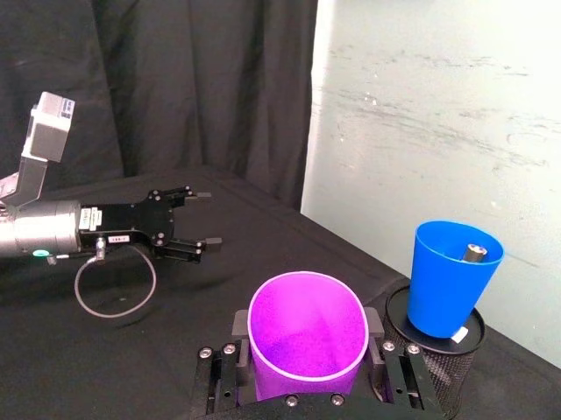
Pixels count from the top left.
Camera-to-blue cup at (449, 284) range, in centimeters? 24.8
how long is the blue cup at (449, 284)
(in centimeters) 9.5
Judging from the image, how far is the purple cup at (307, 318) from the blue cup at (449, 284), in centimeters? 13.3
